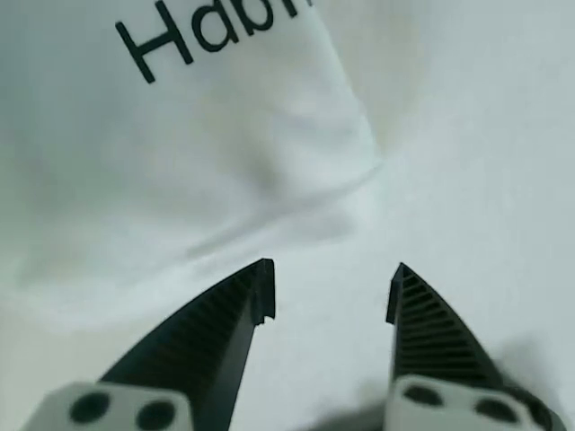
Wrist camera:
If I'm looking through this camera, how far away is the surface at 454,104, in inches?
Around 5.8 in.

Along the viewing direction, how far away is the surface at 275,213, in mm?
It's 167 mm away.

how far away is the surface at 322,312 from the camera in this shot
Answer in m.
Depth: 0.187 m.

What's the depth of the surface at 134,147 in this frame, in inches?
Approximately 6.1 in.

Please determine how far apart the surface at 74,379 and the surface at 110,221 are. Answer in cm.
I'd say 9.4 cm.

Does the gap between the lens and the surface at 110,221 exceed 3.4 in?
Yes.

